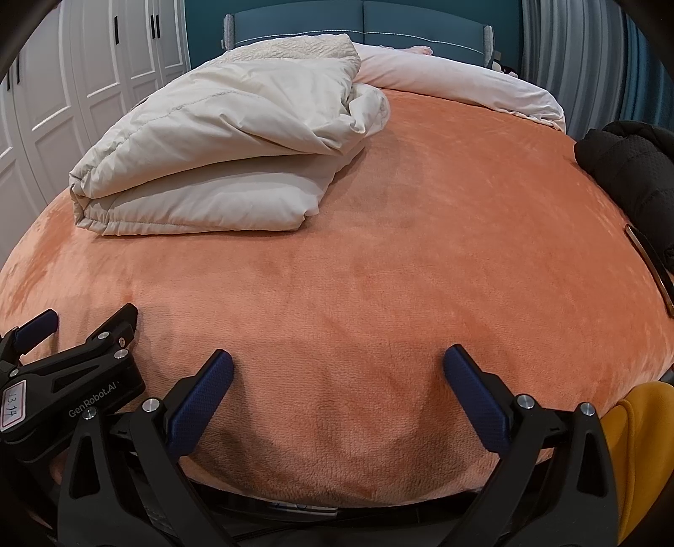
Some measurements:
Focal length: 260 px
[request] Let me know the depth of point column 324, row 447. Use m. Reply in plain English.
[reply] 0.093 metres or so.
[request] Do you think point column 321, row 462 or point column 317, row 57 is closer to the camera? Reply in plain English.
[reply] point column 321, row 462
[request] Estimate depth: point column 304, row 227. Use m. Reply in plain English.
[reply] Its depth is about 0.182 metres.
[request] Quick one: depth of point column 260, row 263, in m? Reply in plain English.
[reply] 0.159 metres or so.
